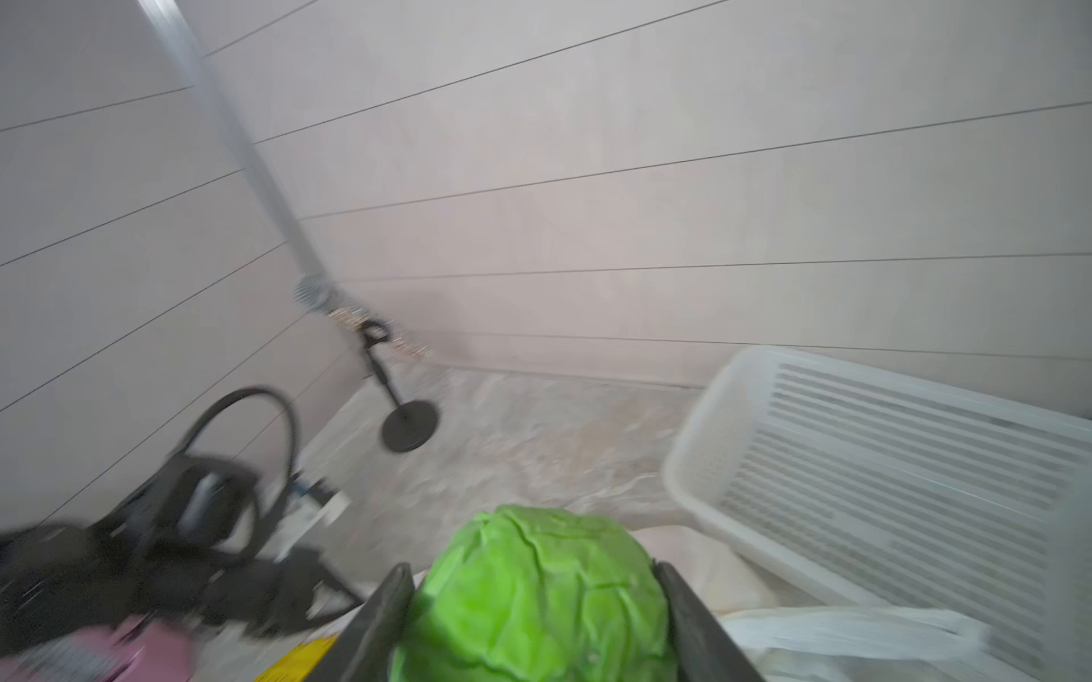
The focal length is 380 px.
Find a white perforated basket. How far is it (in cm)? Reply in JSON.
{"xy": [886, 460], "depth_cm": 45.4}
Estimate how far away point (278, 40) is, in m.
0.55
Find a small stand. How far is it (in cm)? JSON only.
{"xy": [407, 425], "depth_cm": 69.3}
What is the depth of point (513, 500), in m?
0.54
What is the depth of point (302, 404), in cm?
82.3
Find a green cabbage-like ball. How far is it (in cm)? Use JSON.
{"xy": [538, 596], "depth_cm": 7.3}
